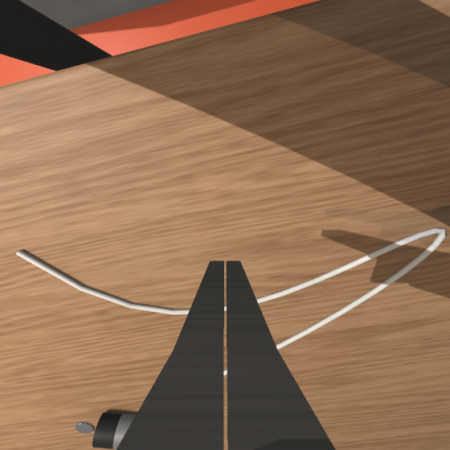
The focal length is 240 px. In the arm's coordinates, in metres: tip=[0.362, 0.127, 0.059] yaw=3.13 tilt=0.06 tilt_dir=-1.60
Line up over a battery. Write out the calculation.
Battery: at (111, 430)
Going straight down, the gripper lands at: (224, 207)
Offset right in the picture ≈ -0.133 m
Offset up in the picture ≈ -0.269 m
Picture right, in the arm's axes = (cos(yaw), sin(yaw)) = (cos(3.13), sin(3.13)) = (-1.000, 0.012)
Picture up, in the arm's axes = (-sin(yaw), cos(yaw)) = (-0.012, -1.000)
Move = offset right × picture right + offset up × picture up = -0.133 × (-1.000, 0.012) + (-0.269) × (-0.012, -1.000) = (0.136, 0.267) m
Goal = tip + move = (0.362, 0.127) + (0.136, 0.267) = (0.498, 0.394) m
Distance to move = √(0.136² + 0.267²) = 0.300 m
Lined up before the move (within 0.02 m)? 0.300 ≥ 0.02, so no
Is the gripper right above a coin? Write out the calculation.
Coin: at (84, 427)
Going straight down, the gripper lands at: (224, 207)
Offset right in the picture ≈ -0.184 m
Offset up in the picture ≈ -0.307 m
Picture right, in the arm's axes = (cos(yaw), sin(yaw)) = (cos(3.13), sin(3.13)) = (-1.000, 0.012)
Picture up, in the arm's axes = (-sin(yaw), cos(yaw)) = (-0.012, -1.000)
Move = offset right × picture right + offset up × picture up = -0.184 × (-1.000, 0.012) + (-0.307) × (-0.012, -1.000) = (0.188, 0.305) m
Goal = tip + move = (0.362, 0.127) + (0.188, 0.305) = (0.550, 0.432) m
Distance to move = √(0.188² + 0.305²) = 0.358 m
Lined up (within 0.02 m)? 0.358 ≥ 0.02, so no
